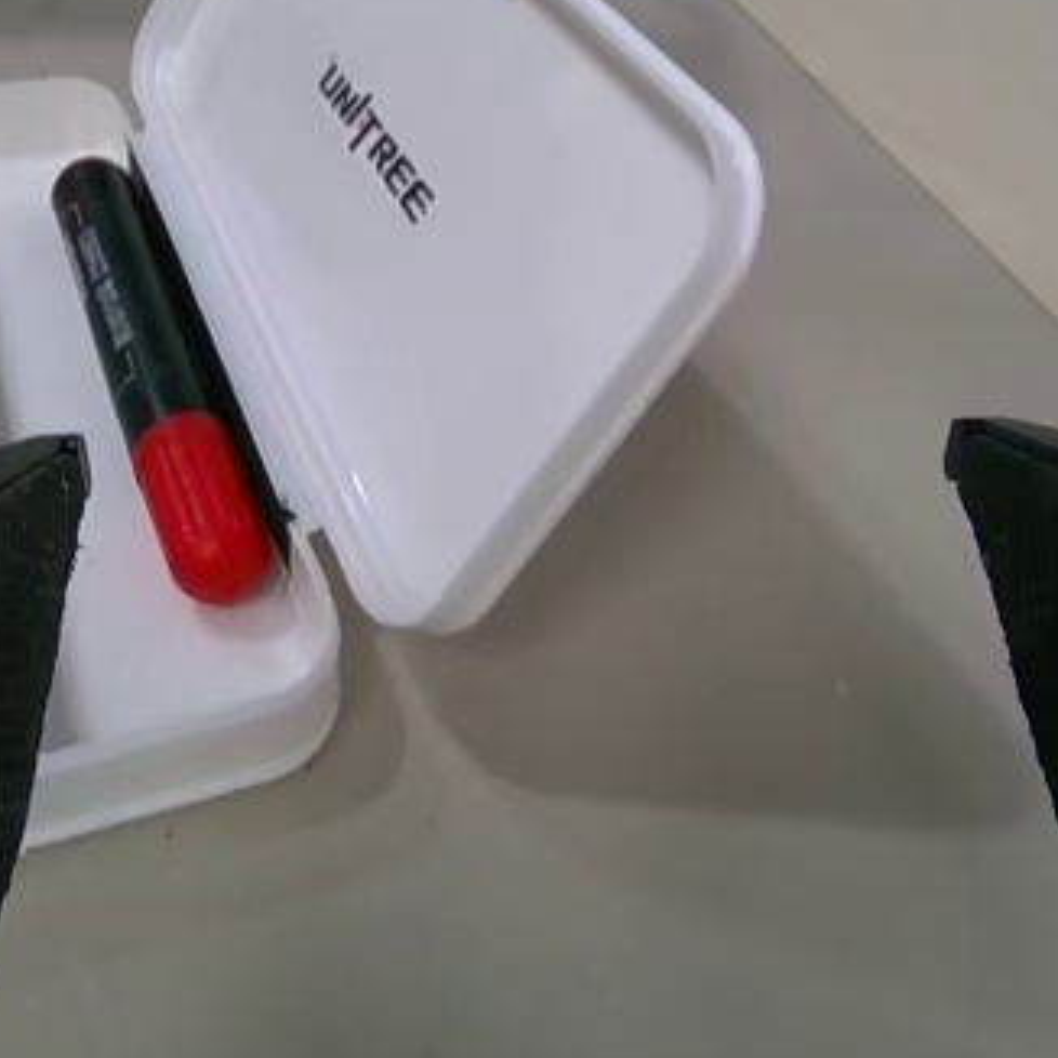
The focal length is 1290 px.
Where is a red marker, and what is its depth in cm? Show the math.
Position in the image: (186, 455)
Edge pixels: (114, 398), (199, 365)
Size in pixels = √((199 - 114)² + (398 - 365)²) = 91 px
True size ≈ 1.7 cm
Depth = focal length · true size / size in pixels = 1290 · 1.7 / 91 = 24.1 cm
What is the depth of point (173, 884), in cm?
18.4
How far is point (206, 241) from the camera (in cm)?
27.5
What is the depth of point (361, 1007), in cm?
17.1
